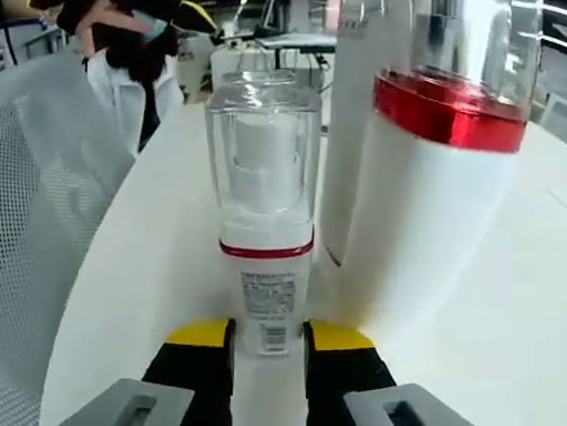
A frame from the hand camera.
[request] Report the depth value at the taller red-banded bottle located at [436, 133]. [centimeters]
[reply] 4.8 centimeters
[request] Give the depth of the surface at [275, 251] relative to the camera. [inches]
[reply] 2.8 inches
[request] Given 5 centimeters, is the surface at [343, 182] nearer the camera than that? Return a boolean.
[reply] false
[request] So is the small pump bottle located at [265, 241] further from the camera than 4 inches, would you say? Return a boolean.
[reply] false
